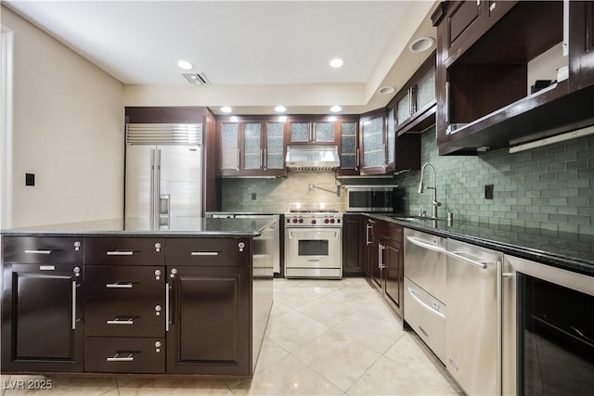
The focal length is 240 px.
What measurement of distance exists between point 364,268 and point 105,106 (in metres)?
4.06

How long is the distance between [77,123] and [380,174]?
3.74m

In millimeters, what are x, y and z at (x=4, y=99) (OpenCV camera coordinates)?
(-2369, -796, 1923)

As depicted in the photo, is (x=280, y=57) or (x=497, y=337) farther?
(x=280, y=57)

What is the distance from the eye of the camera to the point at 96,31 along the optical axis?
2.26 m

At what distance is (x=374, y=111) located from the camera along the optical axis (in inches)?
136

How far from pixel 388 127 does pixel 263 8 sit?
2.08 metres

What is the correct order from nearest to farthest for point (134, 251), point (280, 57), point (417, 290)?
point (134, 251) < point (417, 290) < point (280, 57)

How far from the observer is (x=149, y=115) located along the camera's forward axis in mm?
3387

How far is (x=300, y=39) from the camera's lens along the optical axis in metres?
2.33

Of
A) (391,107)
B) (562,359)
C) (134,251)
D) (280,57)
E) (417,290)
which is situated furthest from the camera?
(391,107)

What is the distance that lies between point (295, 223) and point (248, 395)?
2218 mm

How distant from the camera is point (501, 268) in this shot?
1061 mm

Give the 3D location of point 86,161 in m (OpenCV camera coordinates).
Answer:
(-2.40, -0.41, 2.71)

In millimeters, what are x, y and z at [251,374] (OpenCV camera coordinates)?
(-265, 1039, 1400)

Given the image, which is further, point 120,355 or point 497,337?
point 120,355

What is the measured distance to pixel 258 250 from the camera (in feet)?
5.43

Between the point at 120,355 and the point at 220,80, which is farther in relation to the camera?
the point at 220,80

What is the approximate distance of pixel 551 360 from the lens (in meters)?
0.90

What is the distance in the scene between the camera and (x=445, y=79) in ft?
5.39

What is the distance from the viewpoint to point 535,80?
1.48 m

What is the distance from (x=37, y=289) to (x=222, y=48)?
2.50 metres

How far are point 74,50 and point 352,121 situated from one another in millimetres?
3425
